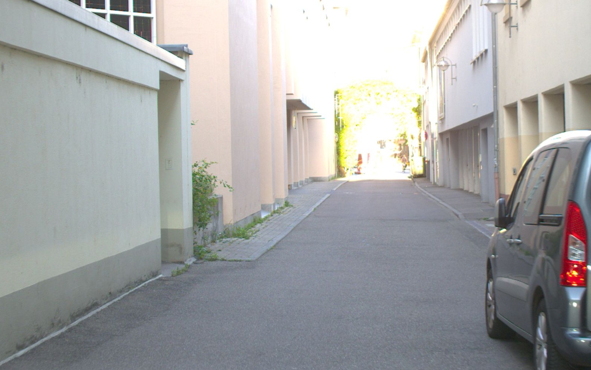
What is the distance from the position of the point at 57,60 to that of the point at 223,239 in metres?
11.8

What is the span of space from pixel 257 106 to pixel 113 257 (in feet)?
47.5

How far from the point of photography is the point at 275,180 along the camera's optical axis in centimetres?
3407

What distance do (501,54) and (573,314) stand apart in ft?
92.0

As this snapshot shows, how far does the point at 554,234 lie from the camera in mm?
8430

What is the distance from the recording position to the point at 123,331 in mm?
11556

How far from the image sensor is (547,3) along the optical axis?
25.6 m

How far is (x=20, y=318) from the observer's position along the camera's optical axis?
9.78 meters

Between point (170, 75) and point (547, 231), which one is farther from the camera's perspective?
point (170, 75)

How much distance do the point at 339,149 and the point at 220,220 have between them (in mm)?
57061

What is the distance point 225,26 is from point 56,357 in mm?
15106

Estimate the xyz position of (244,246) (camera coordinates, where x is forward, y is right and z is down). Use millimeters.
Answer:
(21795, -865, 1034)

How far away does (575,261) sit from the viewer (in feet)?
26.6

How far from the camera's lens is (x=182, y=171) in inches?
737

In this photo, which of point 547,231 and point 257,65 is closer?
point 547,231

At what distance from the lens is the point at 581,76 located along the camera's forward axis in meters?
21.5

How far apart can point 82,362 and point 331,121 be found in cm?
6725

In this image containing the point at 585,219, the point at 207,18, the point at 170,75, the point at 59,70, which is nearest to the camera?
the point at 585,219

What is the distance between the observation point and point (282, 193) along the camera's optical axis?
34161mm

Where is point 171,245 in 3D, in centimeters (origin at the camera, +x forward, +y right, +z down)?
(1655, -160, 77)

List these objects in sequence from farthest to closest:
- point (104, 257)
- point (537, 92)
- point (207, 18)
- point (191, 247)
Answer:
point (537, 92) → point (207, 18) → point (191, 247) → point (104, 257)

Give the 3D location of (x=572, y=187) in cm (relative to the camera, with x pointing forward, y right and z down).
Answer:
(845, 182, 2)

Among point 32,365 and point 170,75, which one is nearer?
point 32,365
